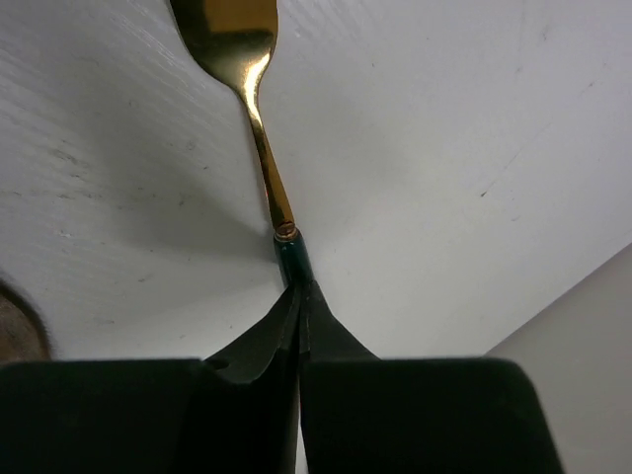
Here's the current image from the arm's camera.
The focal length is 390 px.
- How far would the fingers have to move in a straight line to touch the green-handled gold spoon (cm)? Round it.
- Close to 9 cm.
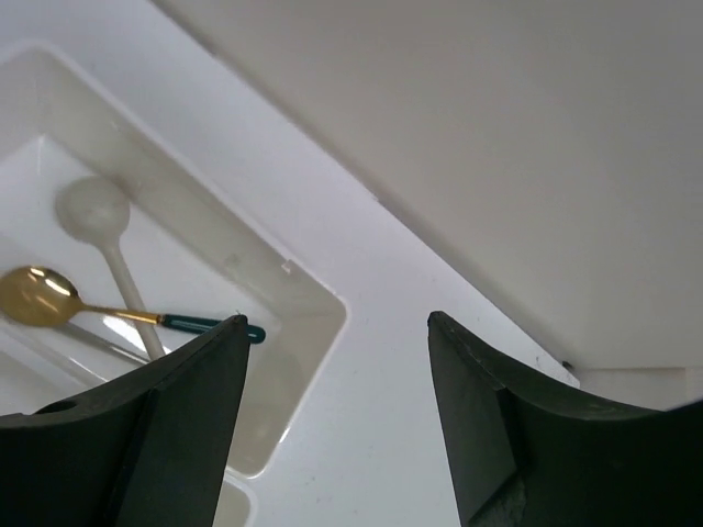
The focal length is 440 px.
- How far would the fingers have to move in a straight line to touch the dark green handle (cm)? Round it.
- Close to 22 cm.
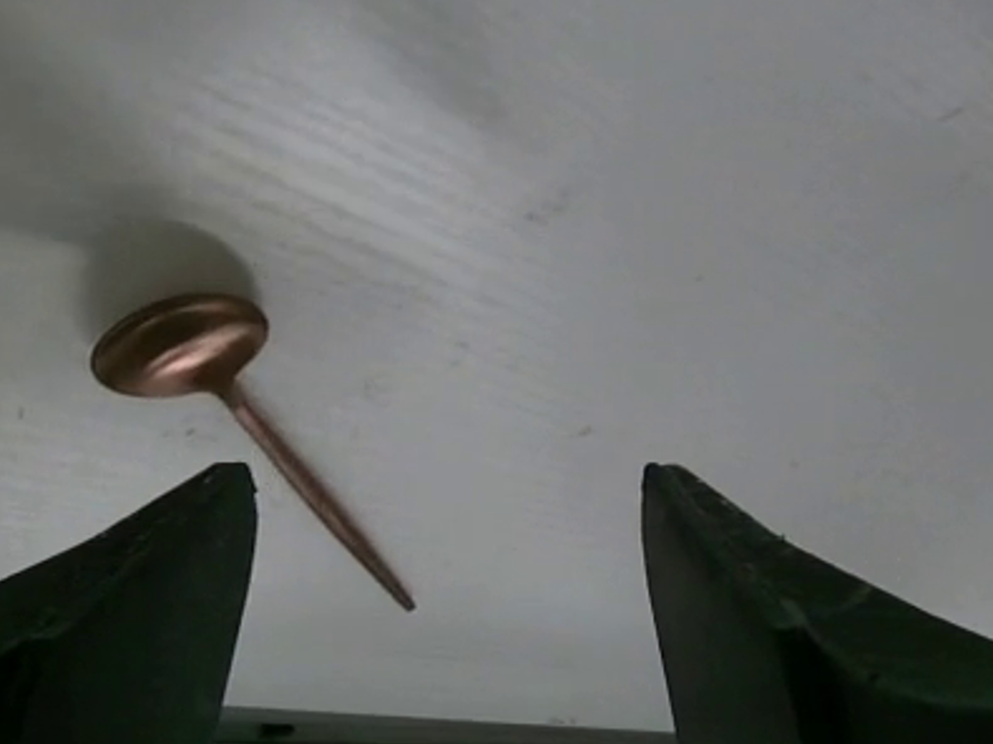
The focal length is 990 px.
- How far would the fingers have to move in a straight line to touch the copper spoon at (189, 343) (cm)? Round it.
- Close to 5 cm.
